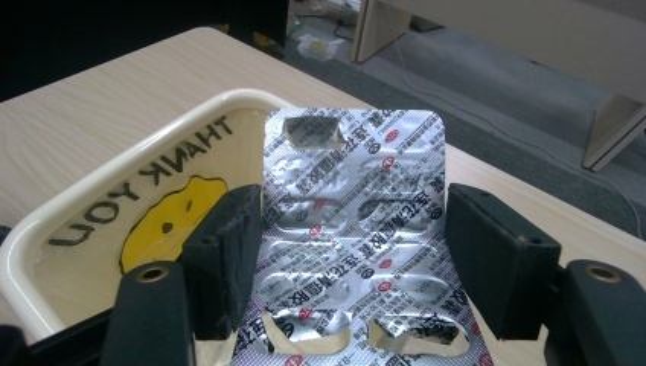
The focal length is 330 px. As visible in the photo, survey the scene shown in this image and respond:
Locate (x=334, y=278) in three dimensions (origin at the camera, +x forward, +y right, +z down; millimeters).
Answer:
(88, 3, 25)

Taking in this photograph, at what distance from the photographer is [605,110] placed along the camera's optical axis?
150.6cm

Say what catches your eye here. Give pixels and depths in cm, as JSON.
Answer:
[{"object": "silver foil blister pack", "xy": [354, 153], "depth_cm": 10.1}]

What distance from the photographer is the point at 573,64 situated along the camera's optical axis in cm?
122.5

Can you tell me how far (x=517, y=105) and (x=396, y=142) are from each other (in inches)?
71.10

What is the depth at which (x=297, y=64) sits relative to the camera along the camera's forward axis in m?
1.606

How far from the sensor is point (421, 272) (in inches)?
3.53

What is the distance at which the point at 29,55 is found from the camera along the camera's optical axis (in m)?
0.794

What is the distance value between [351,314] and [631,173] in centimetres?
183.9

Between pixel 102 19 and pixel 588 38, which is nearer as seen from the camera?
pixel 102 19

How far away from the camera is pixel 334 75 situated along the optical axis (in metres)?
1.589

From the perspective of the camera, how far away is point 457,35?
2019 mm

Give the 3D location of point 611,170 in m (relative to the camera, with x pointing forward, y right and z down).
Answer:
(1.387, 1.220, -0.054)

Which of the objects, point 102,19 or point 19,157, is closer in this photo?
point 19,157

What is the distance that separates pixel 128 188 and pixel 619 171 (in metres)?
1.813

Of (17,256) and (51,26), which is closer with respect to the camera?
(17,256)

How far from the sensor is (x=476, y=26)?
133.0 centimetres

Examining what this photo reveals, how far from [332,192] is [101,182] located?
12.4 cm
